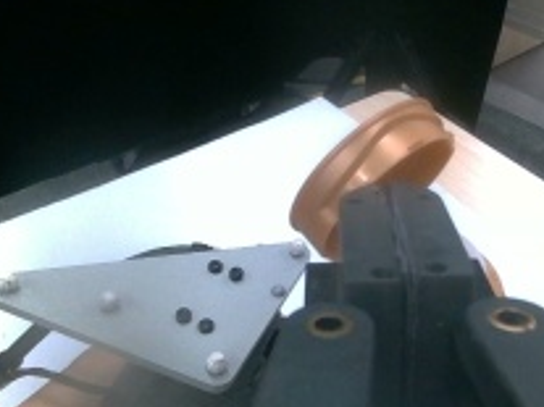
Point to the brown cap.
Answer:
(371,169)

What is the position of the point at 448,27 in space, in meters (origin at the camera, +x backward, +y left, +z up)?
(-1.354, -0.432, 0.432)

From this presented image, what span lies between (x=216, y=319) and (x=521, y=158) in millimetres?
1600

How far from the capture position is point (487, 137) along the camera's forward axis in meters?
1.664

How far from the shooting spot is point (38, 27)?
100.0 centimetres

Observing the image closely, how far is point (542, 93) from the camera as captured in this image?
179.4 centimetres

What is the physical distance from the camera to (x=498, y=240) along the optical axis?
438 mm

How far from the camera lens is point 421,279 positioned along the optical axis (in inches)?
3.15

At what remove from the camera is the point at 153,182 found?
544 millimetres

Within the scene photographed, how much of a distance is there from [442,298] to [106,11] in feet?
3.500

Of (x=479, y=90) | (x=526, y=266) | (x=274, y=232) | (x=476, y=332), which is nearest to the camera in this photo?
(x=476, y=332)

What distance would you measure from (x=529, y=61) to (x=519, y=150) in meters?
0.540

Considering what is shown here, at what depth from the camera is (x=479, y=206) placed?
49.5cm

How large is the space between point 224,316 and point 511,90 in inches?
74.77

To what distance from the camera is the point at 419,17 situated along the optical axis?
1302mm

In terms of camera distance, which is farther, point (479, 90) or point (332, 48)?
point (479, 90)

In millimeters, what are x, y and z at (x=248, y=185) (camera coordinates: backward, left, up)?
(-526, 20, 17)

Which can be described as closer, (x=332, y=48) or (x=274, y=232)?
(x=274, y=232)
